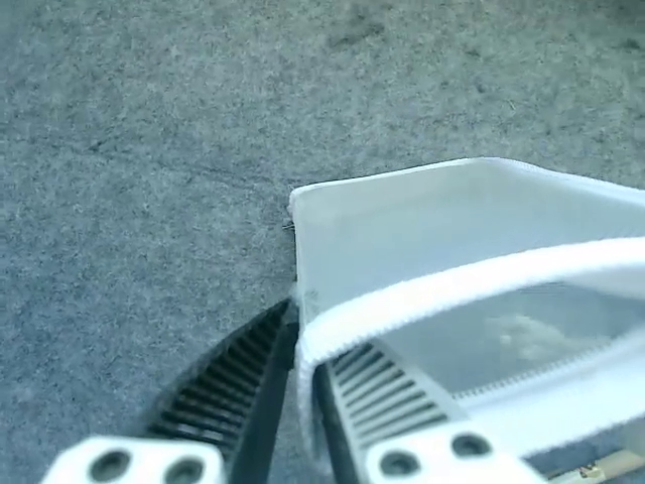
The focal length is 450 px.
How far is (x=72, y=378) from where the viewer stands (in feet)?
0.932

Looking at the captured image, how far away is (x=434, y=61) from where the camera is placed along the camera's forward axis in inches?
12.05

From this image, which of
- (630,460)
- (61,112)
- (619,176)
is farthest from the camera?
(61,112)

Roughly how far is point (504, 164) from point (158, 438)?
268mm

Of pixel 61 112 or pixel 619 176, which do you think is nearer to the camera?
pixel 619 176

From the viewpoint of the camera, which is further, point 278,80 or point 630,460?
point 278,80

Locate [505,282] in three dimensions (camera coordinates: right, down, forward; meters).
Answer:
(0.042, 0.010, 0.105)

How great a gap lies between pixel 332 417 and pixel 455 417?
0.025m

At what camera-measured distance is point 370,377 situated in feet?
0.324

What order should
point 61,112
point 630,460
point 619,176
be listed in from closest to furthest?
1. point 630,460
2. point 619,176
3. point 61,112

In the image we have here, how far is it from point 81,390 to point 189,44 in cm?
23.9

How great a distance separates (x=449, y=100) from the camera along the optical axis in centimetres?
30.1

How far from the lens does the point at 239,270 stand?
0.290m

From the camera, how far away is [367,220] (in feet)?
0.936

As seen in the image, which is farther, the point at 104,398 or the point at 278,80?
the point at 278,80

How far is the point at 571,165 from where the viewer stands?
0.950 feet

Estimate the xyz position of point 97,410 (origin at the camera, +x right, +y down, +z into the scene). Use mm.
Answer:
(-137, 104, 279)

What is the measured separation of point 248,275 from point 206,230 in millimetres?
41

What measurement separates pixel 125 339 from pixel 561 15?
0.356 meters

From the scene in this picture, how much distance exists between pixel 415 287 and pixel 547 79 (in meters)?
0.255

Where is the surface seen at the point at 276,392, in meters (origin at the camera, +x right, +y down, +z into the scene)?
(-0.011, 0.036, 0.108)

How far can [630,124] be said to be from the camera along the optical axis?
29.2 cm

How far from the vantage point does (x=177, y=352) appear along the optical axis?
0.283 metres
